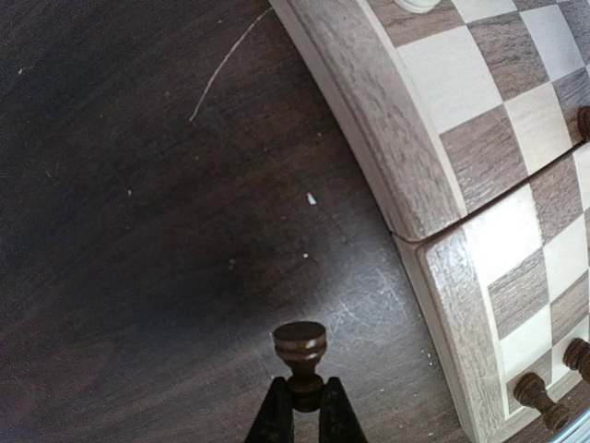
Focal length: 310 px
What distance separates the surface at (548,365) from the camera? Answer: 11.4 cm, roughly.
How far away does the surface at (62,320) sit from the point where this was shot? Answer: Depth: 11.7 cm.
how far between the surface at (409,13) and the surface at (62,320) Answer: Estimated: 19.4 cm.
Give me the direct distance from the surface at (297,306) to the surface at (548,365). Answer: About 13.3 cm, straight-line.
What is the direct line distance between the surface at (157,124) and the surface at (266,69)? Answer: I'd say 4.6 cm.
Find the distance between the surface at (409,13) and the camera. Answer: Approximately 7.8 cm.
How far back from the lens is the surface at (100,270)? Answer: Depth: 11.4 cm.
